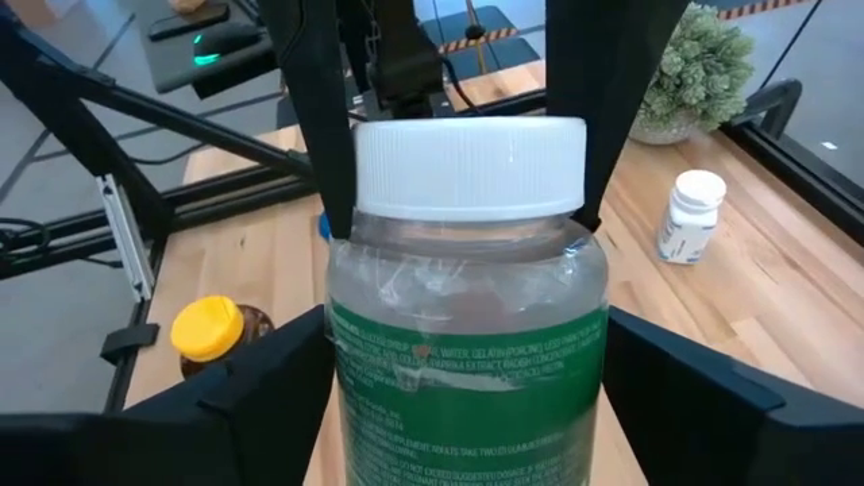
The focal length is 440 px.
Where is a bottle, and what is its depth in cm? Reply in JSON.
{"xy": [466, 289], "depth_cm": 7.6}
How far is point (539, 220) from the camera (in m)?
0.081
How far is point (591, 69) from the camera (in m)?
0.095
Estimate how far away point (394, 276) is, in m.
0.079
